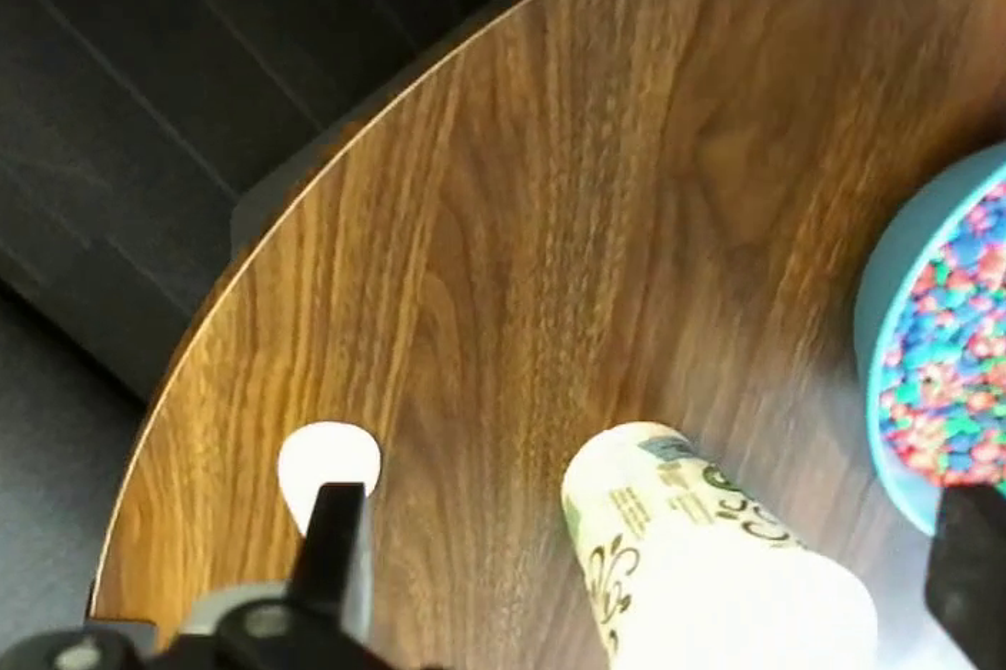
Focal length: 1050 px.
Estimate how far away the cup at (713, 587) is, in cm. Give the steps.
Physical size ~ 8.7 cm
Edges: (589, 598), (857, 576)
Size in pixels = sqrt((857 - 589)**2 + (598 - 576)**2) = 269 px
Depth = focal length * physical size / size in pixels = 1050 * 8.7 / 269 = 34.0 cm
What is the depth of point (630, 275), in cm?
39.4
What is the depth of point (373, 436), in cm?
40.6
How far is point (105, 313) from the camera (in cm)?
142.1
